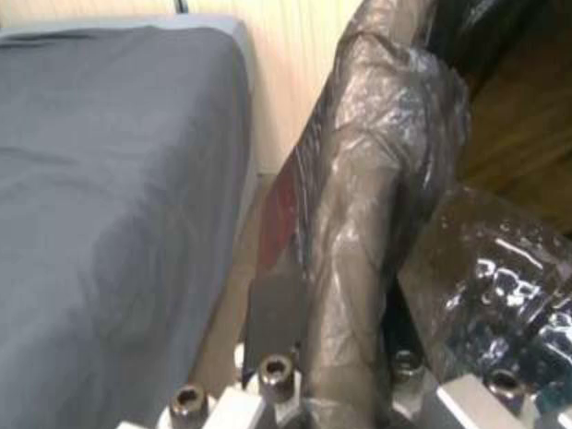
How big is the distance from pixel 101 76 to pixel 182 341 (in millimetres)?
350

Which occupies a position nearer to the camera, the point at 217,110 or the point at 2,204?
the point at 2,204

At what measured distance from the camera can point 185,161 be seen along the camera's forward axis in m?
0.578

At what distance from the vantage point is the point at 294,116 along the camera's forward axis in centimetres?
92.9

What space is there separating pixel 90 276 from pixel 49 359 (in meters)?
0.072

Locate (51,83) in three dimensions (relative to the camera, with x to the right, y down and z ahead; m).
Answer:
(-0.368, -0.153, 0.708)

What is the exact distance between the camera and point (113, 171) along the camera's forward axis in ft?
1.715

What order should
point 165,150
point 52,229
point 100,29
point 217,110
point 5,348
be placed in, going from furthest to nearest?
point 100,29 > point 217,110 > point 165,150 > point 52,229 > point 5,348

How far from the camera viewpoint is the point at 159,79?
667 mm

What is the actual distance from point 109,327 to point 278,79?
55.9cm

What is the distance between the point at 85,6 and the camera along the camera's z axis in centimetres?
90.1

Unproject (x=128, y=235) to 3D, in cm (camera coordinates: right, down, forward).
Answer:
(-16.5, 1.7, 47.1)

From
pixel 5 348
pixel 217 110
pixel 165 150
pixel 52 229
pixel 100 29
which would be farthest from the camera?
pixel 100 29

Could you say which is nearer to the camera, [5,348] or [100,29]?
[5,348]

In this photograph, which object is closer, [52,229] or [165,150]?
[52,229]

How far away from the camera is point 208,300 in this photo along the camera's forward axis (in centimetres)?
63.0

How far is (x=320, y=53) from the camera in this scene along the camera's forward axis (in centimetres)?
84.6

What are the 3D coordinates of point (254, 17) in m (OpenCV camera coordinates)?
(-0.059, -0.266, 0.837)

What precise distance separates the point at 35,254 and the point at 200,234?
21.0cm

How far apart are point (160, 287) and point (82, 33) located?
49.7 centimetres

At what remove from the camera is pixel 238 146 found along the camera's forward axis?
0.753m

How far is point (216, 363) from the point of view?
0.713m

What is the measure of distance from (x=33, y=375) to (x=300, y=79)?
2.096 ft
